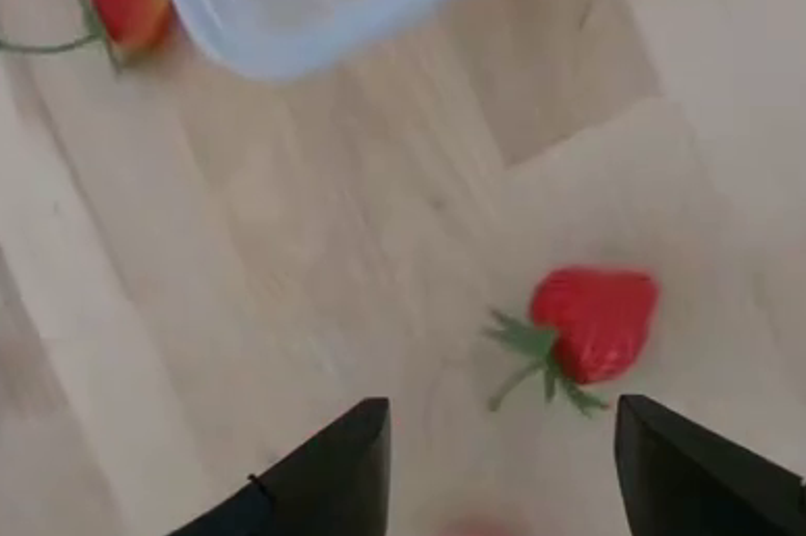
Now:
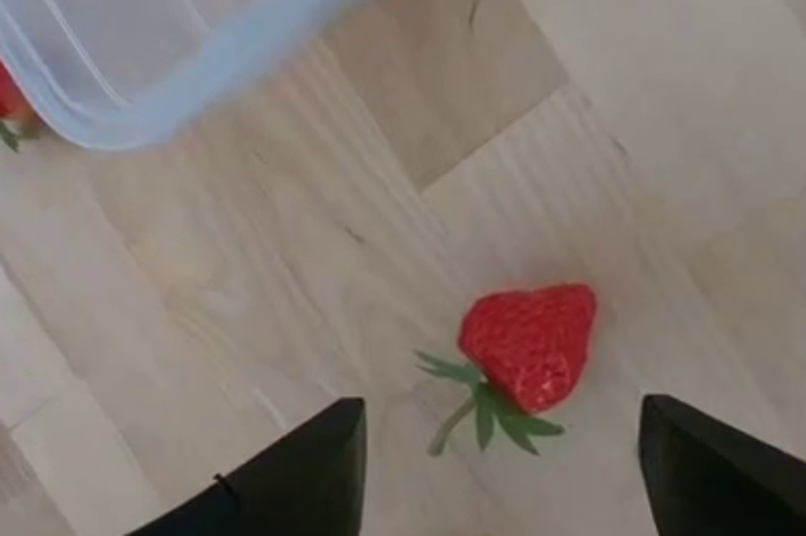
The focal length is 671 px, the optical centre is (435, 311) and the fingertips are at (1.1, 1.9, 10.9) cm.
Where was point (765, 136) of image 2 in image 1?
out of view
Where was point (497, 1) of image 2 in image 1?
[608, 10]
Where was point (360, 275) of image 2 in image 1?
[434, 238]
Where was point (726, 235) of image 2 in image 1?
[784, 249]
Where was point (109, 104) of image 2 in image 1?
[250, 35]
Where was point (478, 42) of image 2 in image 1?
[585, 45]
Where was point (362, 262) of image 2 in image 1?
[438, 227]
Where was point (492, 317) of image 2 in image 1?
[564, 291]
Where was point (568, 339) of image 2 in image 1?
[632, 320]
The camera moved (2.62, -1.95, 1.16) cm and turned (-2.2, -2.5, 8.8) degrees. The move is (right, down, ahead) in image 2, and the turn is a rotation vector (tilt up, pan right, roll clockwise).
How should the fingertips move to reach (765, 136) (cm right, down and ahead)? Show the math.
In image 1: out of view, so can't triangulate
Estimated depth ≈ 15.1 cm
Right of the camera = (x - centre x) · depth / focal length = (765 - 435) · 15.1 / 671 = 7.4 cm
Down from the camera = (y - centre y) · depth / focal length = (136 - 311) · 15.1 / 671 = -3.9 cm
Offset = (right, down, depth) - fingertips = (7.4, -3.9, 15.1) - (1.1, 1.9, 10.9) = (6.3, -5.8, 4.2) cm
Between the fingers? no
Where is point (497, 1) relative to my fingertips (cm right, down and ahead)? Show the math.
In image 1: (608, 10)
Lens distortion: small
Corrected for the turn = (608, 10) rotated by (2.2, 2.5, -8.8) degrees = (591, -51)
Disparity in x = 591 - 497 = 94 px
Pixels from centre = 591 - 435 = 156 px
Depth = (focal length · move right - pixels from centre · move ahead) / disparity = (671 · 2.62 - 156 · 1.16) / 94 = (1758.02 - 180.96) / 94 = 1577.06 / 94 = 16.8 cm
Right of the camera = (x - centre x) · depth / focal length = (497 - 435) · 16.8 / 671 = 1.6 cm
Down from the camera = (y - centre y) · depth / focal length = (1 - 311) · 16.8 / 671 = -7.8 cm
Offset = (right, down, depth) - fingertips = (1.6, -7.8, 16.8) - (1.1, 1.9, 10.9) = (0.5, -9.7, 5.9) cm
Between the fingers? no
